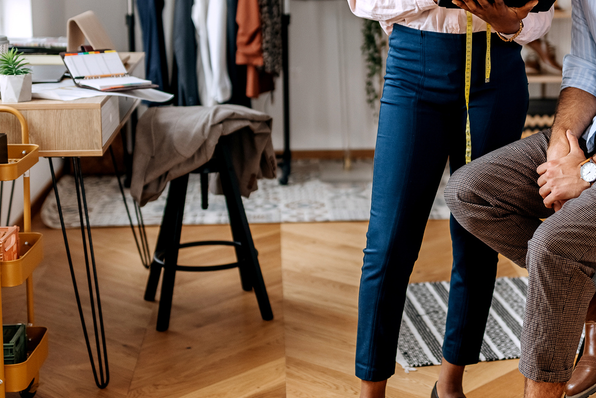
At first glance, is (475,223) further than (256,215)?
No

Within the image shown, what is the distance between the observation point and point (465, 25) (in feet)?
6.85

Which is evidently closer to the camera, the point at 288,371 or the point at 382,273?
the point at 382,273

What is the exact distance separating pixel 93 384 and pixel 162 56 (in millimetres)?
2387

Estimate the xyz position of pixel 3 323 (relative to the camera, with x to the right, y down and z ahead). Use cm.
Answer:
(-74, 31, 279)

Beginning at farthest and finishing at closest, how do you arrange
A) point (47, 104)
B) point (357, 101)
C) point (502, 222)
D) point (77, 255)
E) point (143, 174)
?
point (357, 101), point (77, 255), point (143, 174), point (47, 104), point (502, 222)

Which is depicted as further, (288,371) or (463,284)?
(288,371)

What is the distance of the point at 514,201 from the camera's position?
2078mm

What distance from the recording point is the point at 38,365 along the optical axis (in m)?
2.55

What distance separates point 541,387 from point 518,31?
71 centimetres

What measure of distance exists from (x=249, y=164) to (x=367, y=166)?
2153mm

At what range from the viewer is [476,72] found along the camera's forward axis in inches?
83.5

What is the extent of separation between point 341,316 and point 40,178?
1.80 metres

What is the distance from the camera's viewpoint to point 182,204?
3095mm

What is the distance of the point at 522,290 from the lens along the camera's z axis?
333 cm

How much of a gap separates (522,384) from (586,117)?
83 cm

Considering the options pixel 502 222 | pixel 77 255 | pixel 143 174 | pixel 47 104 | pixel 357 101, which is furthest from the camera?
pixel 357 101

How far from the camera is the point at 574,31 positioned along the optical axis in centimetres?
219

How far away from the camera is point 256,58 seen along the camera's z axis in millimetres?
4702

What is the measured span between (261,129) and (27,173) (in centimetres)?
71

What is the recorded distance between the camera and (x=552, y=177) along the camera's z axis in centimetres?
201

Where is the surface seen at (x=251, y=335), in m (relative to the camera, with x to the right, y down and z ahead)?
(-0.13, 0.38, 3.03)

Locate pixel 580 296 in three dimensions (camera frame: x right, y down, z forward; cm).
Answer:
(53, 19, 191)
